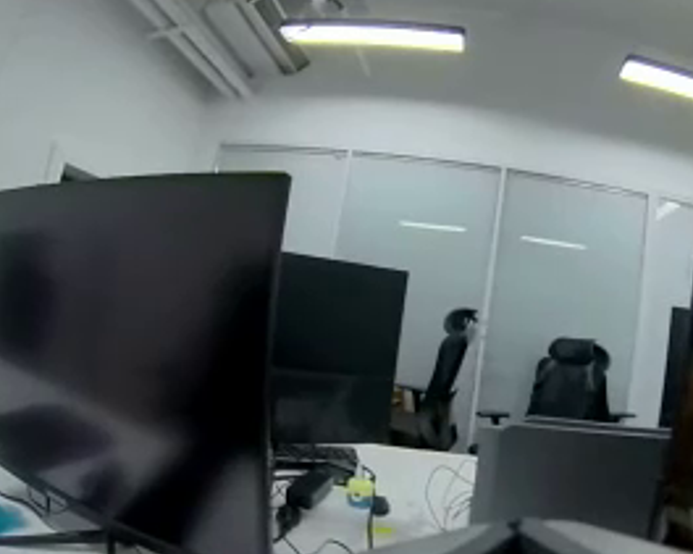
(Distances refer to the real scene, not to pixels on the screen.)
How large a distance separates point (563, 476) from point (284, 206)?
426 mm

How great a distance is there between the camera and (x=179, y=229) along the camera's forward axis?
362 millimetres

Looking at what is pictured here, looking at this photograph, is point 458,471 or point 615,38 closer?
point 458,471

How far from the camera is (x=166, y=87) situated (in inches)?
121.39

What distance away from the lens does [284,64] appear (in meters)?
3.27

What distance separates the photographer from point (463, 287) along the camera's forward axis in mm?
2701

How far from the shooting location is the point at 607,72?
8.430 ft

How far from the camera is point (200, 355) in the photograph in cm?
35.1

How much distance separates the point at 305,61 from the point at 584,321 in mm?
3048

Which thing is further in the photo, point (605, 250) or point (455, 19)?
point (455, 19)

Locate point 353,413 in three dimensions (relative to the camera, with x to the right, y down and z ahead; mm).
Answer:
(4, 276, 796)

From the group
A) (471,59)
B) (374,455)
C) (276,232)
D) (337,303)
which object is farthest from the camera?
(471,59)

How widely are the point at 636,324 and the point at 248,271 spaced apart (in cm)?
287.4

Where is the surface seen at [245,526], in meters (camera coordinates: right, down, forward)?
(-0.106, 0.220, 0.338)

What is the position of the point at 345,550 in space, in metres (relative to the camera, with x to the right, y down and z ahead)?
(-0.029, 0.408, 0.537)

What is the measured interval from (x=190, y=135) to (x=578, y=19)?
321.0cm

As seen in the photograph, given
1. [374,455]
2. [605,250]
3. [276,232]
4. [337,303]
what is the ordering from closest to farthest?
[276,232] → [337,303] → [374,455] → [605,250]

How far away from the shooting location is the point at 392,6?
3.06 metres

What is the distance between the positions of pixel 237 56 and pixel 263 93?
36.5 centimetres

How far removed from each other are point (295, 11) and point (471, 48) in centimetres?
140.2

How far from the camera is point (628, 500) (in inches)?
13.95

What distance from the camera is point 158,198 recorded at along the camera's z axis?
1.221 feet

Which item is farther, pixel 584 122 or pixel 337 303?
pixel 584 122
